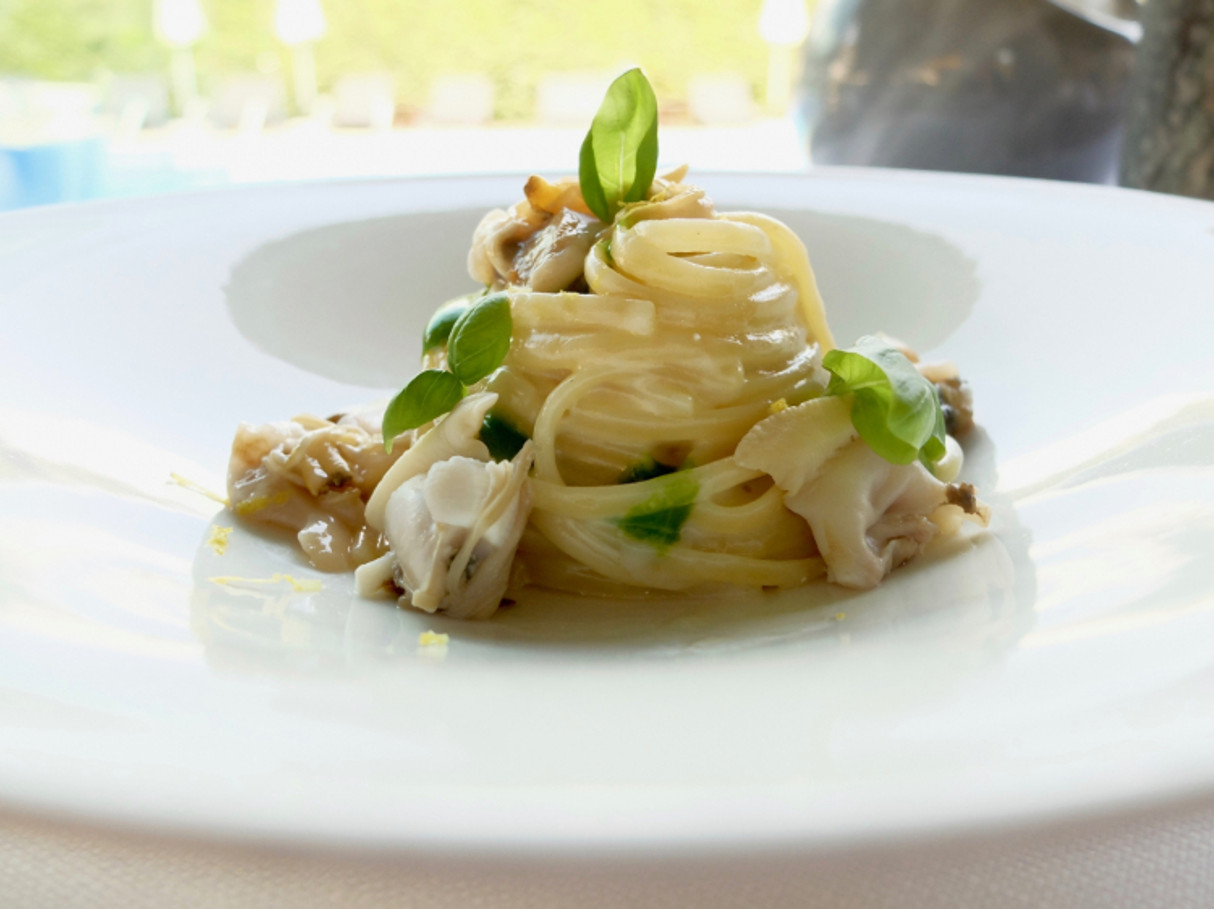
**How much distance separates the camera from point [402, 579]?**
Maybe 27.2 cm.

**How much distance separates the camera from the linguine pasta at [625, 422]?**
Maybe 28.8 cm.

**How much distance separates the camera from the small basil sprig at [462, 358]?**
Maybe 28.1 cm.

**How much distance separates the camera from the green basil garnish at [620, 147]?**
Maybe 29.3 cm.

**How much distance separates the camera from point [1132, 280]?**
Maybe 34.4 cm.

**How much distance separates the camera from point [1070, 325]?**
Maybe 34.3 cm.

